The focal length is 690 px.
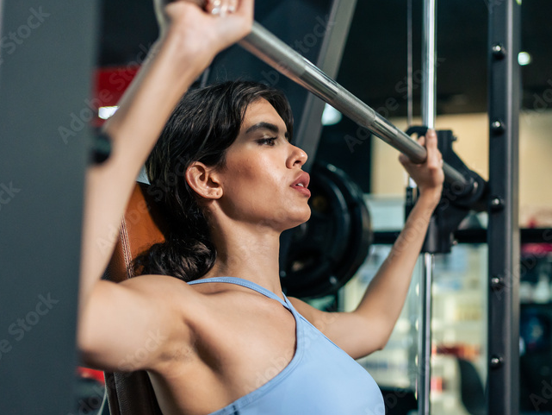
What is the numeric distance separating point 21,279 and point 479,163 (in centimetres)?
495

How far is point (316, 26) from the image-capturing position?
1640 millimetres

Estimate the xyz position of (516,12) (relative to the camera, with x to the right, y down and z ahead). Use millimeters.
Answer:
(581, -471, 1638)

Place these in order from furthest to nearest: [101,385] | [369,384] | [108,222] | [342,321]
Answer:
[101,385], [342,321], [369,384], [108,222]

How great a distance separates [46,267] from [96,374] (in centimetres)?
397

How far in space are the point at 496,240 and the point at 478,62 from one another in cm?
318

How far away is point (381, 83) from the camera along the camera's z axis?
16.0 ft

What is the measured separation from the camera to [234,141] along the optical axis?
126cm

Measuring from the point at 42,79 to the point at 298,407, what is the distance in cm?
71

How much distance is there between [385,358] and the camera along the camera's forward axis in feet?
18.6

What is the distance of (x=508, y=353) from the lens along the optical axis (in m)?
1.52

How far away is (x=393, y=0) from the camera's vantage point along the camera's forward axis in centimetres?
380

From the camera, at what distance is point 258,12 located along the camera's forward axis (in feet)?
5.64

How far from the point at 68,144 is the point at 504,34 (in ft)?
4.56

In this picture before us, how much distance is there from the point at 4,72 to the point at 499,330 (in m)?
1.36

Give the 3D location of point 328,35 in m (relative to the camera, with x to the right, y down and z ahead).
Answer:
(0.13, -0.41, 1.64)

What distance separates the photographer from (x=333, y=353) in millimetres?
1131

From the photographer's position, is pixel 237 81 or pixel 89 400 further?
pixel 89 400

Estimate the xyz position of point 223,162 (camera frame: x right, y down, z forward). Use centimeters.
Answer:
(-9, -8, 126)

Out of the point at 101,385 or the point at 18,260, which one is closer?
the point at 18,260

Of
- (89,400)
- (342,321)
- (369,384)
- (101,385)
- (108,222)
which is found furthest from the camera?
(89,400)

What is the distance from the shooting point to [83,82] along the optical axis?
1.50 feet

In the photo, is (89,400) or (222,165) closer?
(222,165)
